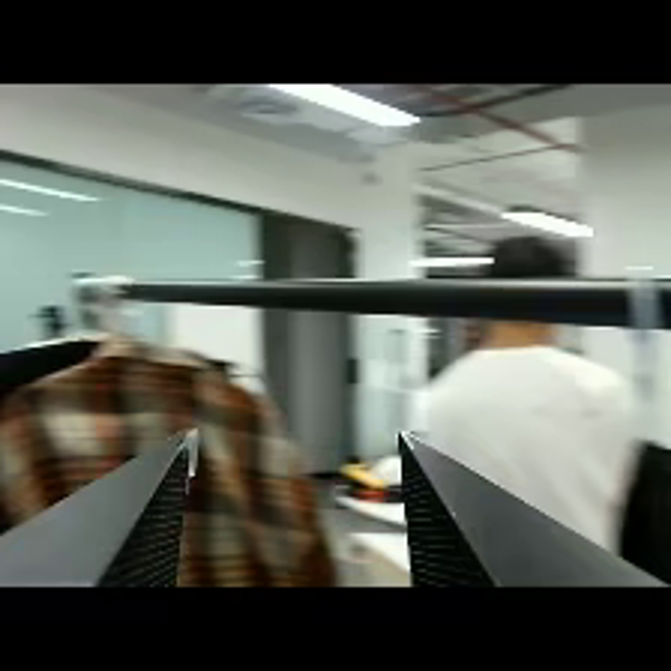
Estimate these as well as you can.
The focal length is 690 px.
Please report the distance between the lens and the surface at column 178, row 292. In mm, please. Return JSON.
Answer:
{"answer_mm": 631}
